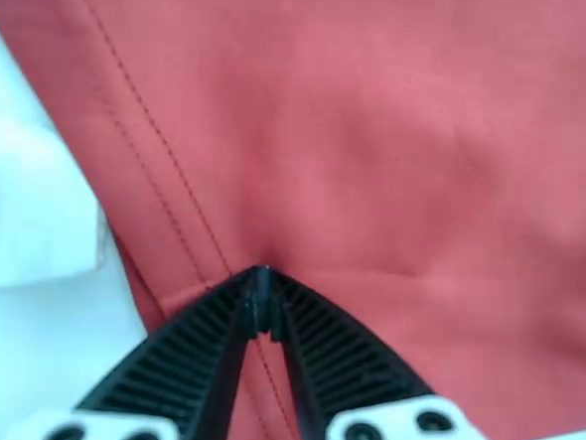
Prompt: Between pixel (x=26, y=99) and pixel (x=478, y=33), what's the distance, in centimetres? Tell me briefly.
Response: Close to 11.6 centimetres.

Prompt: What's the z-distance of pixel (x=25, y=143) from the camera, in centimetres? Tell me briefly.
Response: About 10.3 centimetres.

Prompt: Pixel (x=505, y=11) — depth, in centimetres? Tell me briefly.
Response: Estimated at 12.3 centimetres.

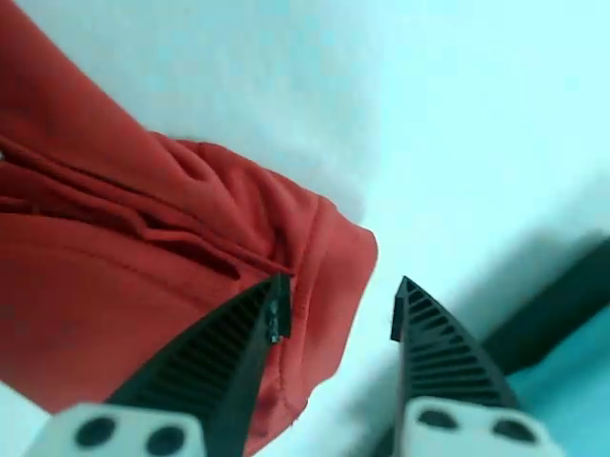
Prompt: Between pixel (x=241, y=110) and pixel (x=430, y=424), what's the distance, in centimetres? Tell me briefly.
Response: Close to 10.5 centimetres.

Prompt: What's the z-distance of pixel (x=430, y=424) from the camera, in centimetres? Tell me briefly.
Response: About 7.4 centimetres.

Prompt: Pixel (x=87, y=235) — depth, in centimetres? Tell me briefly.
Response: Estimated at 12.9 centimetres.

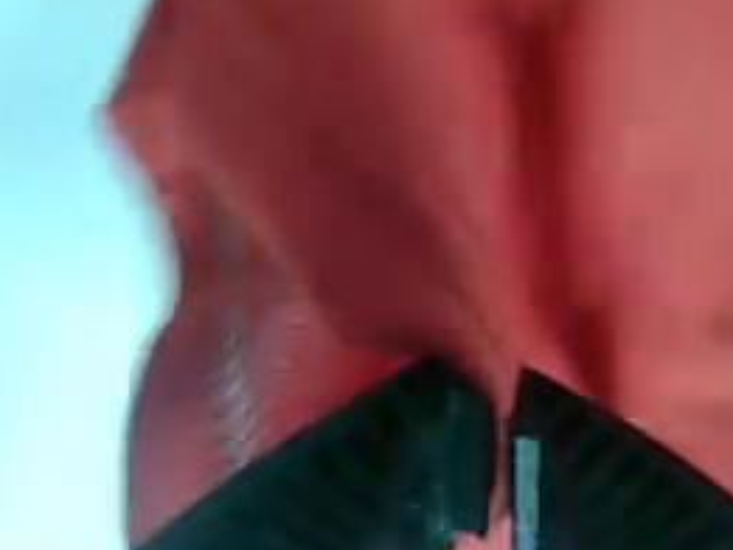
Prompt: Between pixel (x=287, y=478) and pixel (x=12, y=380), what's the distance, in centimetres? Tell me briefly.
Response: Close to 11.5 centimetres.

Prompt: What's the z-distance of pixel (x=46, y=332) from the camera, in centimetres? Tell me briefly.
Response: About 21.2 centimetres.

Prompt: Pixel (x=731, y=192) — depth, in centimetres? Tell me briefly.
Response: Estimated at 16.8 centimetres.

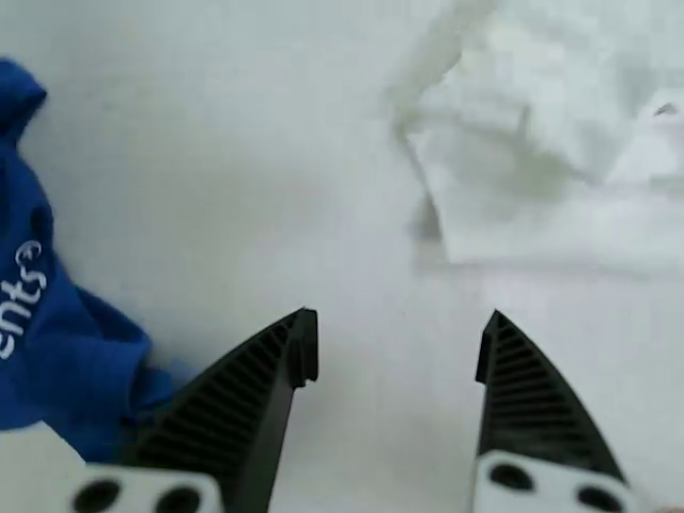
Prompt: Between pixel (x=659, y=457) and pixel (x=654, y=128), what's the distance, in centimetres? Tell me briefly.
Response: Close to 13.1 centimetres.

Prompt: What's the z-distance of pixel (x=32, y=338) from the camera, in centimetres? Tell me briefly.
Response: About 20.5 centimetres.

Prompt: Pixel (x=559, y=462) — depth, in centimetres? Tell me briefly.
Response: Estimated at 7.8 centimetres.

